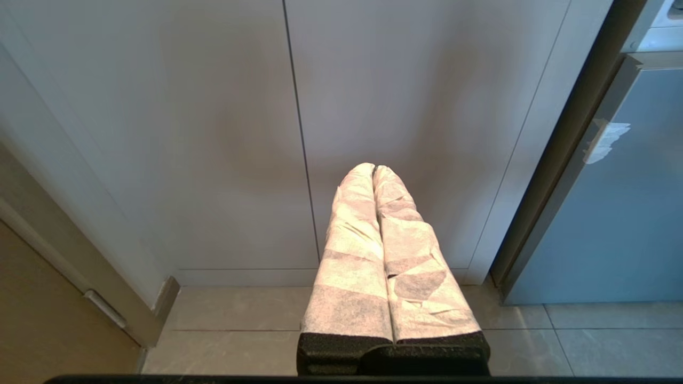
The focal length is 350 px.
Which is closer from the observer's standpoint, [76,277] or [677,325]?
[76,277]

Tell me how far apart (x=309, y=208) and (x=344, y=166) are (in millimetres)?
168

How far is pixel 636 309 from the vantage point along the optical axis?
1.068 m

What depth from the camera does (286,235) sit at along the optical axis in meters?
0.962

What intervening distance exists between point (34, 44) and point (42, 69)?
0.144 feet

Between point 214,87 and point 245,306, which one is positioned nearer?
point 214,87

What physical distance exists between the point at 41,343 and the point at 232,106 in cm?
56.1

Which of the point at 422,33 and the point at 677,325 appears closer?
the point at 422,33

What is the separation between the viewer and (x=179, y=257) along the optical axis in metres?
1.026

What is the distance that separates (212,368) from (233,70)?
2.595ft

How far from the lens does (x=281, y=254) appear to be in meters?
1.023

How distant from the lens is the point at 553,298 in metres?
1.046

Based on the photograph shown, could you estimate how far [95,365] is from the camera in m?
0.783

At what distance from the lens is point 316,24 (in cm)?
57.2

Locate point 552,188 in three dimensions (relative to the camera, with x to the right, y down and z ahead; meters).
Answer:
(0.489, -0.009, 0.789)

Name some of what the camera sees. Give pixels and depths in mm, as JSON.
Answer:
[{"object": "cabinet doors", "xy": [213, 133], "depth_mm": 723}]

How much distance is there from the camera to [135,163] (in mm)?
771

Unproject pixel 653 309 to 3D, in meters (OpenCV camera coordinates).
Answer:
(0.978, 0.363, 1.066)
